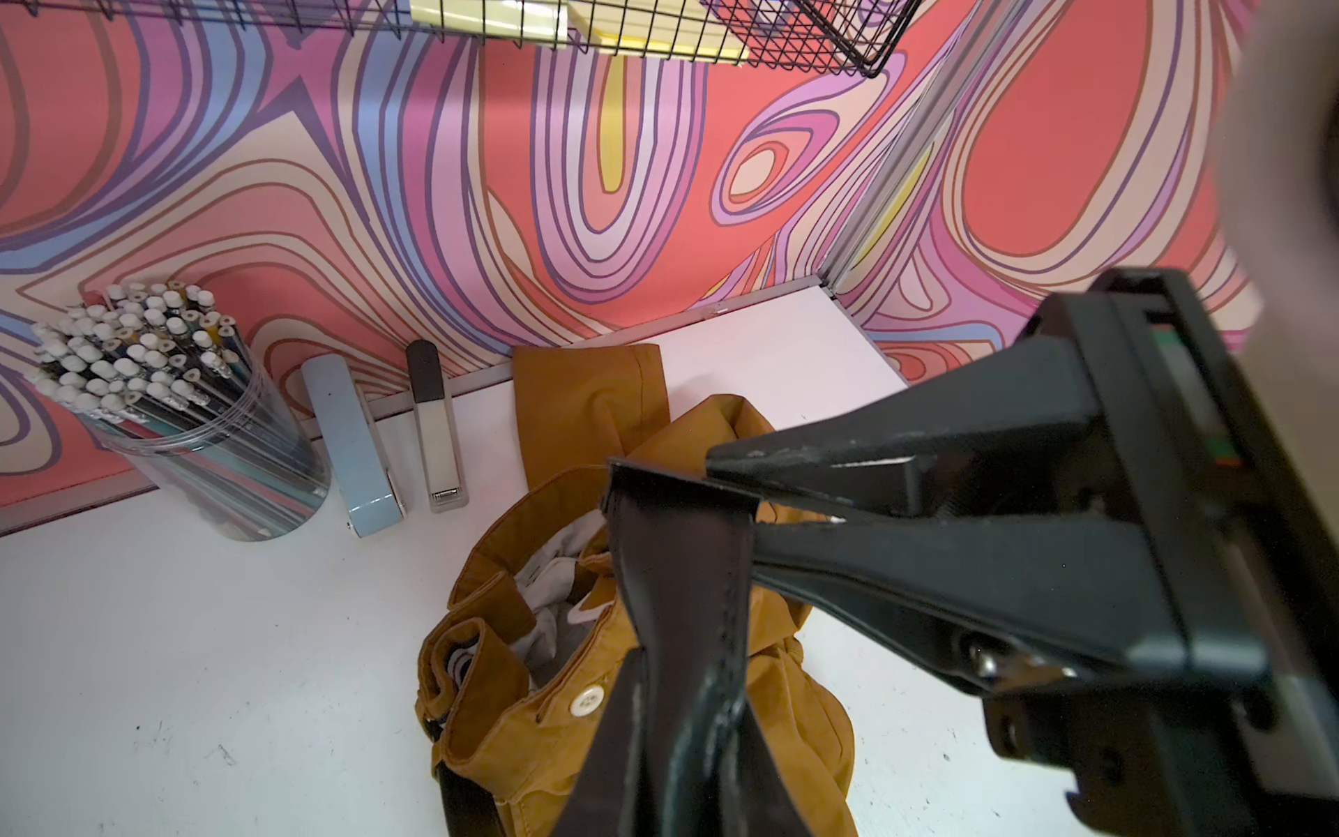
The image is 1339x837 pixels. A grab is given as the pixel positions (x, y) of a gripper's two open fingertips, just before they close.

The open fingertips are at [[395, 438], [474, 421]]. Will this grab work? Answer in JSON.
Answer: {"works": true}

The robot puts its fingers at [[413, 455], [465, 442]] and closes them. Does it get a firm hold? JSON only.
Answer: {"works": true}

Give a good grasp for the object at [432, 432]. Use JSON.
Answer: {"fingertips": [[407, 432], [464, 422]]}

